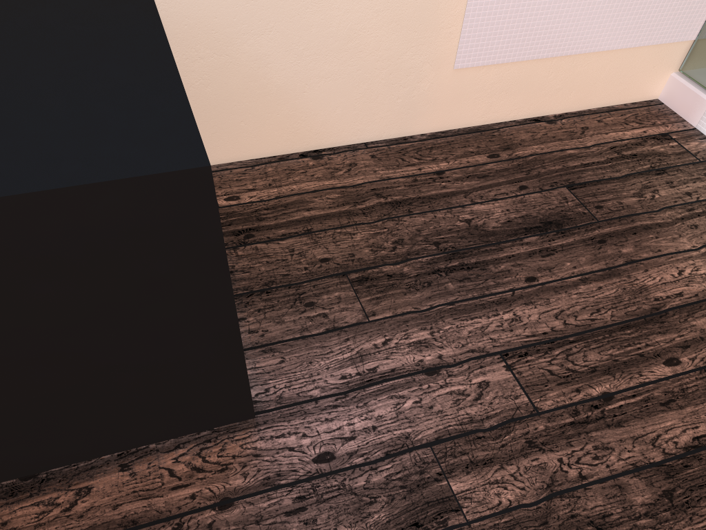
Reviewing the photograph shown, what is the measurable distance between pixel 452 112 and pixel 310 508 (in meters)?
1.62

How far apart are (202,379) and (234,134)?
3.66ft

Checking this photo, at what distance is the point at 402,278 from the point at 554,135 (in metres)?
1.06

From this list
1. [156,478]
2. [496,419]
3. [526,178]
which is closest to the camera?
[156,478]

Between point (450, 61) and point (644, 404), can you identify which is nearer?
point (644, 404)

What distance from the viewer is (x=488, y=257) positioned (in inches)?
76.0

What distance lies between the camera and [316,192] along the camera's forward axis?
6.94 feet

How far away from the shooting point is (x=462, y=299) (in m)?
1.80

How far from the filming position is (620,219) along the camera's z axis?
2089 millimetres

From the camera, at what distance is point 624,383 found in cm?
163

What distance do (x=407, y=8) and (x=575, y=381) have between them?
1.28m

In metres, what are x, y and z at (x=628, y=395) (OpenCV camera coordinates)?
(0.72, 0.28, 1.60)

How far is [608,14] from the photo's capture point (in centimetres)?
225

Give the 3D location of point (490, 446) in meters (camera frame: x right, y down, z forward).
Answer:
(0.34, 0.38, 1.49)

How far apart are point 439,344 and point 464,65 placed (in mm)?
1112

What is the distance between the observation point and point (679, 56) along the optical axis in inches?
99.5

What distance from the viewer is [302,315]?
1.73 m

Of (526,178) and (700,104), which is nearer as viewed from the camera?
(526,178)

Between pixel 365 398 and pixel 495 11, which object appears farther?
pixel 495 11

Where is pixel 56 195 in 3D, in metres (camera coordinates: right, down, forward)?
(-0.39, -0.12, 0.81)

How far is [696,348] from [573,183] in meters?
0.76

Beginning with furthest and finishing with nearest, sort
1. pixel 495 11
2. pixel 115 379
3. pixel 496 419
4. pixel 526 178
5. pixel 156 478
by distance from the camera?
pixel 526 178
pixel 495 11
pixel 496 419
pixel 156 478
pixel 115 379

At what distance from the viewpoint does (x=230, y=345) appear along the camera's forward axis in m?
1.22
